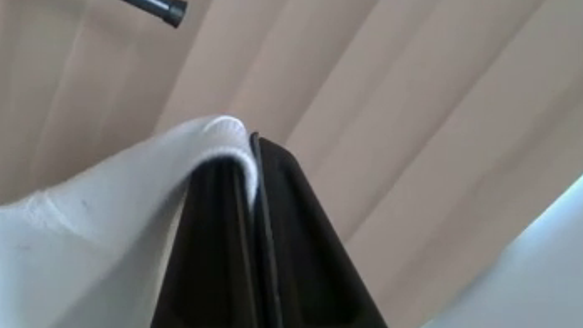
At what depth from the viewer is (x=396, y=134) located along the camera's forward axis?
0.790 m

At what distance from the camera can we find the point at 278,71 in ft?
2.394

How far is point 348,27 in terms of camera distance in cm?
70.2

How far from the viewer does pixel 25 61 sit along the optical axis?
70.8cm

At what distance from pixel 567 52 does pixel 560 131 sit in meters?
0.111

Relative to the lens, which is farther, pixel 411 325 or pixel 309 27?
pixel 411 325

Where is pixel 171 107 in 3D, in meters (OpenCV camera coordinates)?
(-0.172, -0.080, 0.754)

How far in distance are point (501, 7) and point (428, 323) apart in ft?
1.773

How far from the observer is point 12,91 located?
2.405 feet

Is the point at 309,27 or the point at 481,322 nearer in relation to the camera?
the point at 309,27

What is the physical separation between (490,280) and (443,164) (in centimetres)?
21.6

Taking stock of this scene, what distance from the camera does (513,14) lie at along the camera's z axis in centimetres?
70.9

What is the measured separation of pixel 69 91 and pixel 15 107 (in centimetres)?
9.3

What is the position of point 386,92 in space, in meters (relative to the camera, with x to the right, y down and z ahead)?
(0.126, -0.095, 0.755)

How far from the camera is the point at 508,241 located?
89.8 cm

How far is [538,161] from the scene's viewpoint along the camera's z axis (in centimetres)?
81.7

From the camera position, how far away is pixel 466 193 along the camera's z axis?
2.799ft

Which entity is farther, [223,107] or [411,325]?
[411,325]

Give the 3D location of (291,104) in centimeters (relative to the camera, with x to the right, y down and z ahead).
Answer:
(-0.2, -8.2, 75.9)

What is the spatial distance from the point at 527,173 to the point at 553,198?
6.7cm

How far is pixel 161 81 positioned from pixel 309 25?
0.703 feet
